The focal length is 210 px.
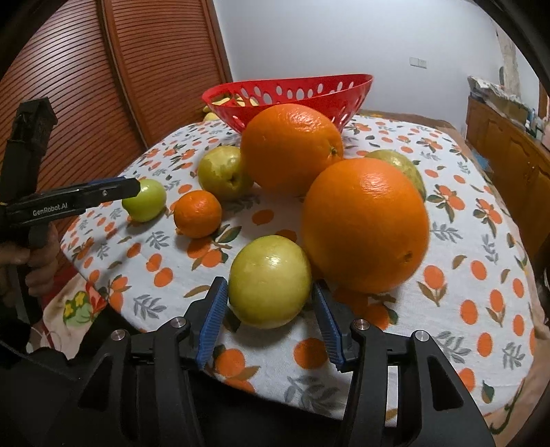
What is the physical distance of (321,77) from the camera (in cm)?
31.2

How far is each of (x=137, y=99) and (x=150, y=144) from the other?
22.9 cm

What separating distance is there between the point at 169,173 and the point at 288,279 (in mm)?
300

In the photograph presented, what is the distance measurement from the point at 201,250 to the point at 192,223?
0.027m

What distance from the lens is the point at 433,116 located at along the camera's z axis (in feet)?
4.685

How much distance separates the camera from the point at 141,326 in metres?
0.136

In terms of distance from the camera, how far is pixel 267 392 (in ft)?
0.319

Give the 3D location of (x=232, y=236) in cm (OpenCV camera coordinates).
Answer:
(-3.4, 0.8, 19.2)

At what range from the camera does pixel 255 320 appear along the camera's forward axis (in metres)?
0.104

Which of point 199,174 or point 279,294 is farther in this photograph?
point 199,174

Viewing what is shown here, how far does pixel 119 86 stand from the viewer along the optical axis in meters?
0.569

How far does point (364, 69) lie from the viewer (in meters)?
1.430

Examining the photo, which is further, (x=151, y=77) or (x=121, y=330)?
(x=151, y=77)

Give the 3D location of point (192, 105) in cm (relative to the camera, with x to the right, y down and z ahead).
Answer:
(-42.0, -67.0, 96.9)

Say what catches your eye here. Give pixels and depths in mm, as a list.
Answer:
- yellow-green fruit (270, 290): 102 mm

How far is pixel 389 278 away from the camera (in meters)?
0.094

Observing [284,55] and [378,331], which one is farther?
[284,55]

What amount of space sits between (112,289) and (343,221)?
21.7 cm
